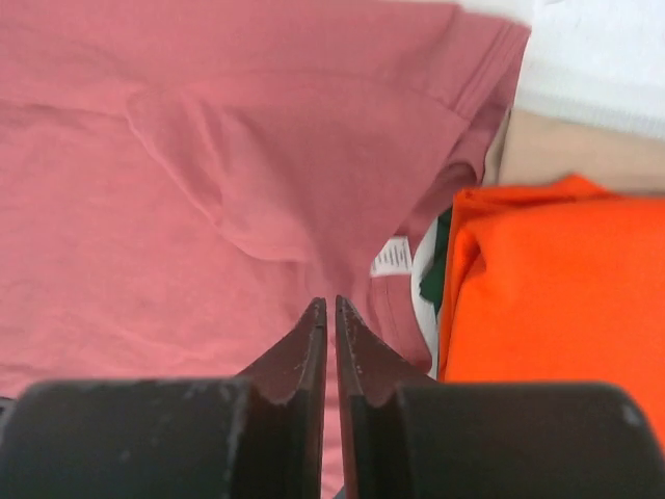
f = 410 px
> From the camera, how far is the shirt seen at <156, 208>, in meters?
0.301 meters
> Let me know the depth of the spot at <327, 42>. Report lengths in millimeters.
252 millimeters
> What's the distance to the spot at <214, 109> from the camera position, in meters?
0.273 meters
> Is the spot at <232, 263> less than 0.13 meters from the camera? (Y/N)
N
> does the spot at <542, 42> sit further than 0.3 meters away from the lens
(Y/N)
N
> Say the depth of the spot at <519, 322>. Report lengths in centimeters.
21.6 centimeters
